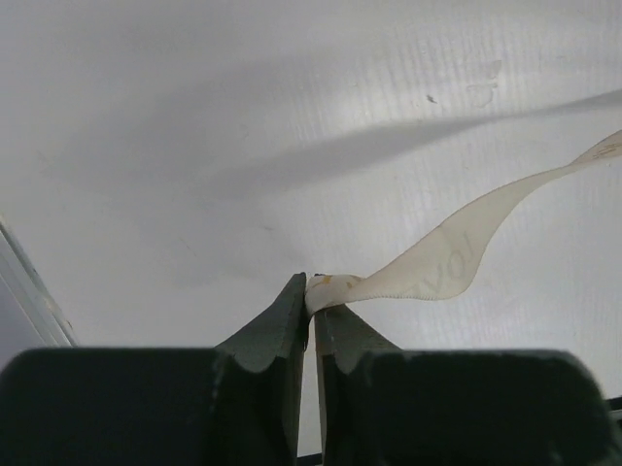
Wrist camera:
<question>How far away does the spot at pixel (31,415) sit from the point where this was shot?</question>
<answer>About 30 millimetres.</answer>
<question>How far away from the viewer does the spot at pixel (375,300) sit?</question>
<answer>Close to 282 millimetres.</answer>
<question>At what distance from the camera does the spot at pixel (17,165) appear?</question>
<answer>248 millimetres from the camera.</answer>
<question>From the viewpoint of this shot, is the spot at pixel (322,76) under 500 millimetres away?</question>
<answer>yes</answer>
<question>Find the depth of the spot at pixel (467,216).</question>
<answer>Somewhere near 254 millimetres.</answer>
